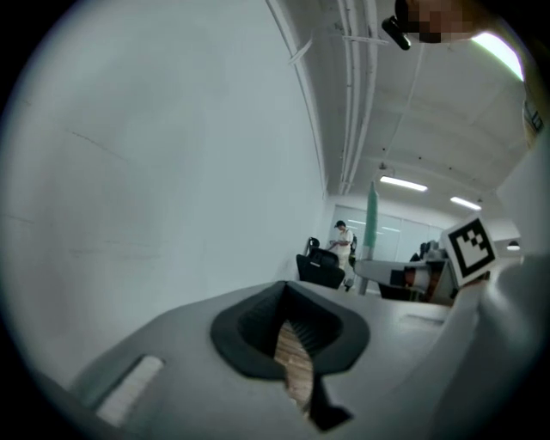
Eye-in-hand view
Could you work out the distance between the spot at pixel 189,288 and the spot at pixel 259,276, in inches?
21.1in.
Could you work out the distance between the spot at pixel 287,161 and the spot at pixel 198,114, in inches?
25.0in.
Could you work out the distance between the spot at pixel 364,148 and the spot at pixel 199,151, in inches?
148.2in.
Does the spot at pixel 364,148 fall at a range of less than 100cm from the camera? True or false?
False.
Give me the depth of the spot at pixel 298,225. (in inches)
57.4in.
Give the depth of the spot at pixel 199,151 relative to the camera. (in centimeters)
30.2cm.
